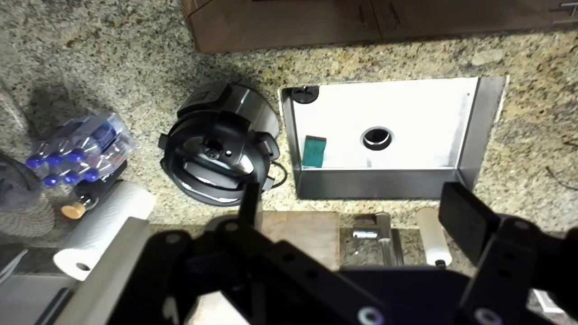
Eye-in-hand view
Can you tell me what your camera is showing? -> It is a view of a kitchen with a speckled stone countertop, a sink, a black and silver electric cooker, blue-capped bottles and a white paper roll, with dark gripper parts in the foreground.
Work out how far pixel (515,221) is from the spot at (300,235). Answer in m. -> about 0.874 m
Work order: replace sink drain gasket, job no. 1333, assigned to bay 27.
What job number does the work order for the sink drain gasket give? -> Job no. 1333
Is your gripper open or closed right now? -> Open
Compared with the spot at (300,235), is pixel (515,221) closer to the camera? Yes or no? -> yes
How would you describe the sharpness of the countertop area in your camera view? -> Fairly clear, slightly soft
